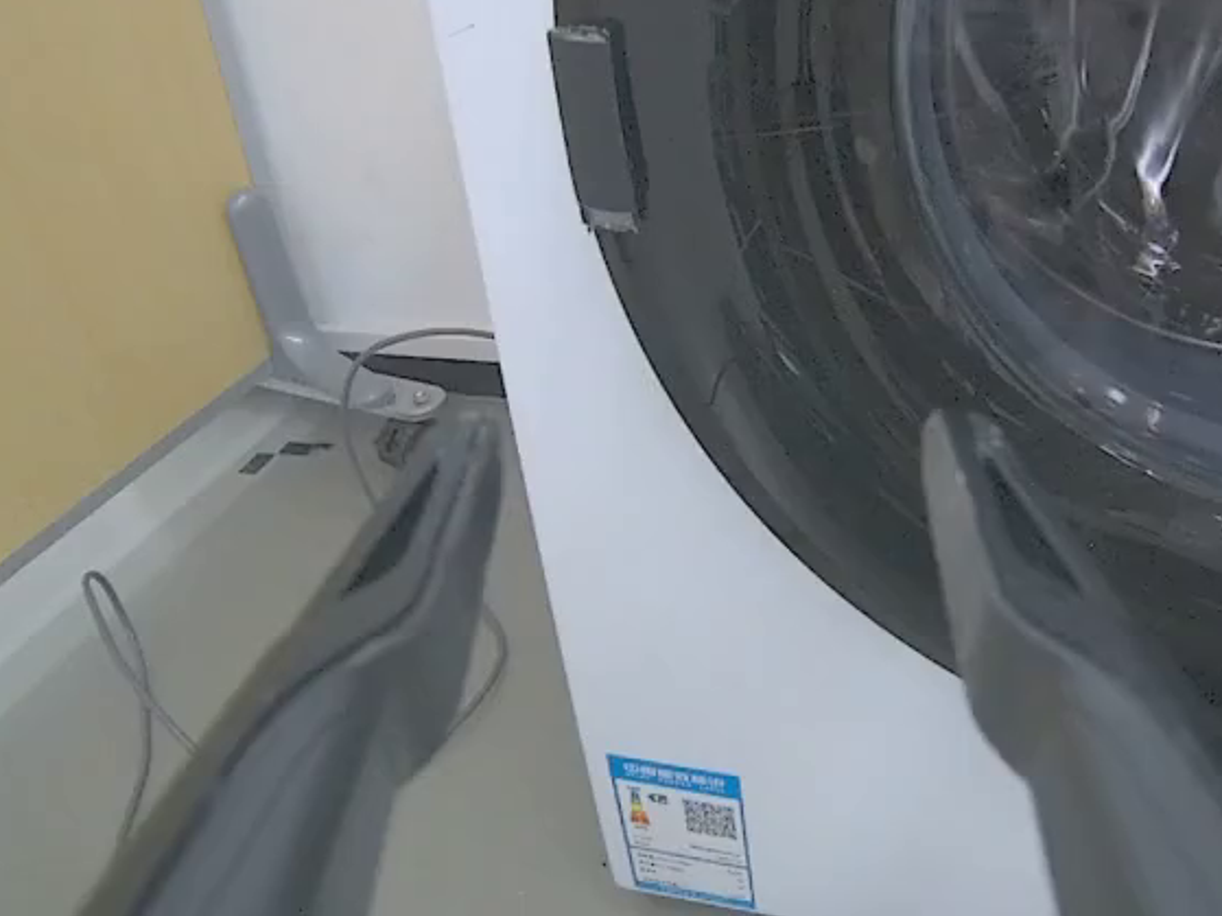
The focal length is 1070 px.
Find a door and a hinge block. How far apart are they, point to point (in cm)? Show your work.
Door: at (768, 278), depth ≈ 34.1 cm
Hinge block: at (600, 127), depth ≈ 31.2 cm
Offset across the image ≈ 6.5 cm
Depth offset = 34.1 − 31.2 = 2.9 cm
Distance = √(offset across the image² + depth offset²) = √(6.5² + 2.9²) = 7.1 cm
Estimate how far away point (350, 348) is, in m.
1.132
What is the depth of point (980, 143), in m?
0.352
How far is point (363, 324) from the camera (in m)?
1.114
